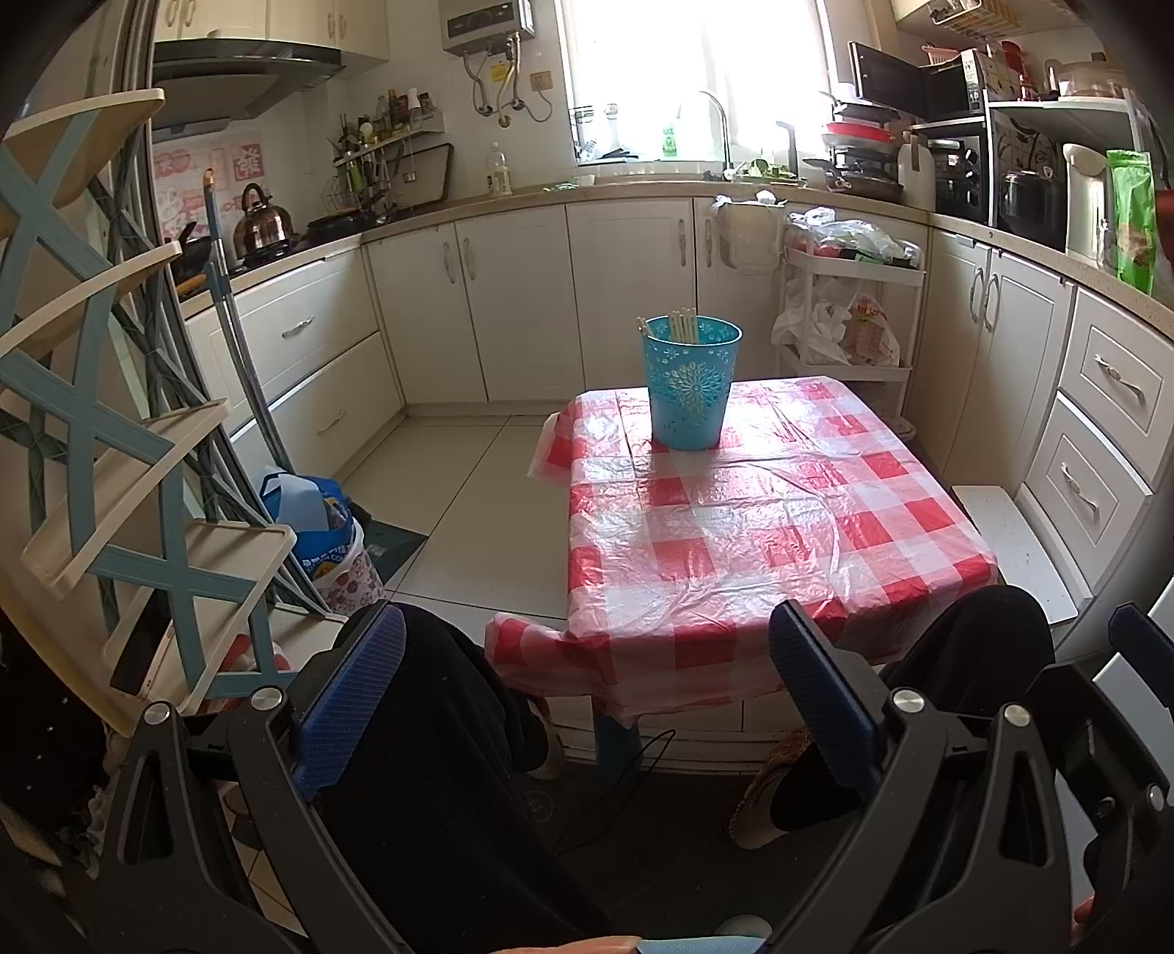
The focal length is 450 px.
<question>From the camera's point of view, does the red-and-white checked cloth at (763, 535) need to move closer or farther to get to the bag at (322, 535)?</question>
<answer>farther</answer>
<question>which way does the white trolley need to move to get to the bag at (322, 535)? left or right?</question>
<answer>left</answer>
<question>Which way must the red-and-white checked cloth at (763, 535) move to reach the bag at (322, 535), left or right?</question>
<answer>left</answer>
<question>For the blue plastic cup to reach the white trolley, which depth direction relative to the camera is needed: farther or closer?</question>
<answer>farther</answer>
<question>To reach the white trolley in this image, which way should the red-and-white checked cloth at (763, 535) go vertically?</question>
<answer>up</answer>
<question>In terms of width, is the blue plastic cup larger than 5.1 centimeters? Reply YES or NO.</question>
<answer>YES</answer>
